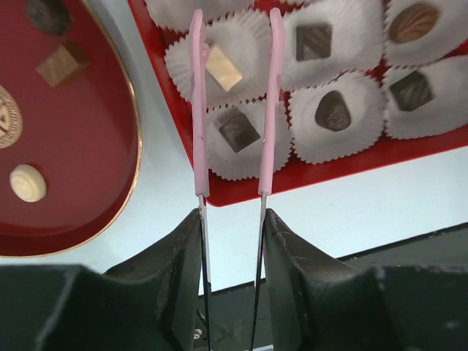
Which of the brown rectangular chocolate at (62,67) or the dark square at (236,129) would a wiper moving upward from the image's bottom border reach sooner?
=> the dark square
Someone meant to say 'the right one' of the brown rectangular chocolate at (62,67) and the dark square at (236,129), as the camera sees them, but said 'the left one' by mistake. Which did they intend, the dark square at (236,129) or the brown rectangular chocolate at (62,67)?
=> the dark square
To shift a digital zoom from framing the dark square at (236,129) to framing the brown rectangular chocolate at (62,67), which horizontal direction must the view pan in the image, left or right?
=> left
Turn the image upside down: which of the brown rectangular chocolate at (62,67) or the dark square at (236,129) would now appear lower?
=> the brown rectangular chocolate
